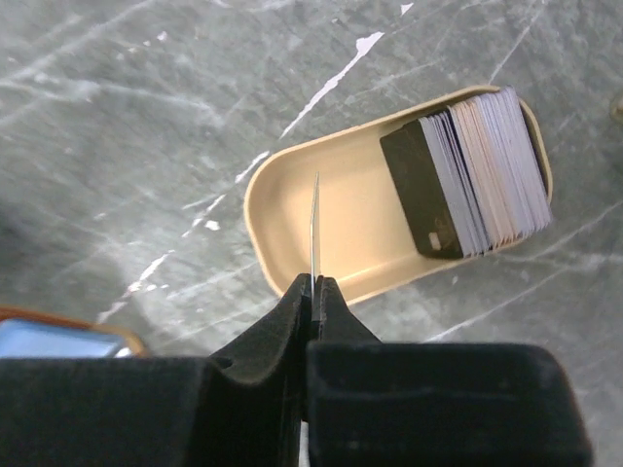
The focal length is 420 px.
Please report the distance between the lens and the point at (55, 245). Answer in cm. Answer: About 29.3 centimeters.
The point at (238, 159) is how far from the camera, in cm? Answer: About 29.3 centimeters.
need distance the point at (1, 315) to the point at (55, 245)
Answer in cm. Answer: About 7.2 centimeters.
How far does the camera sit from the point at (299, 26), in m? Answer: About 0.286 meters.
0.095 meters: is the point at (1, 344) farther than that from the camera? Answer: Yep.
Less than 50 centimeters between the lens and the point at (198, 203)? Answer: Yep.
